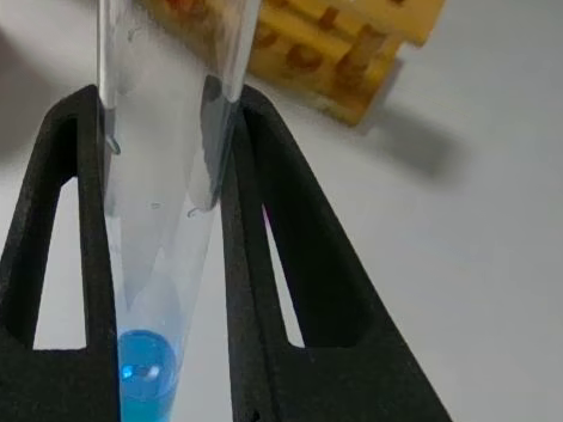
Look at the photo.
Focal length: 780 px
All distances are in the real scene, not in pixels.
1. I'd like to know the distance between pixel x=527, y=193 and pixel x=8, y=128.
286 millimeters
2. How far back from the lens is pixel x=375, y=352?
99 millimeters
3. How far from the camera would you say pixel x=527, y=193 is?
469 millimeters
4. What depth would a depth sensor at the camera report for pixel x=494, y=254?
446 millimeters
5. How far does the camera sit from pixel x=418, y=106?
474 millimeters
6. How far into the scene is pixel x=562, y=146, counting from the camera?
490 millimeters
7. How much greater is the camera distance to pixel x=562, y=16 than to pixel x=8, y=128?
140 millimeters
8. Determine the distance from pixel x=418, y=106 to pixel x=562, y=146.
83 millimeters
